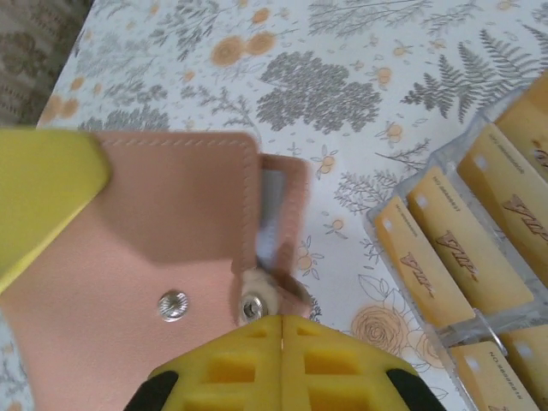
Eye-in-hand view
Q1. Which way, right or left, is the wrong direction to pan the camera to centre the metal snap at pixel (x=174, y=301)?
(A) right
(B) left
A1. A

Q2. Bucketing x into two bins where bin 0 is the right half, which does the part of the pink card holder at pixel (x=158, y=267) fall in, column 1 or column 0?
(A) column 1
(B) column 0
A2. A

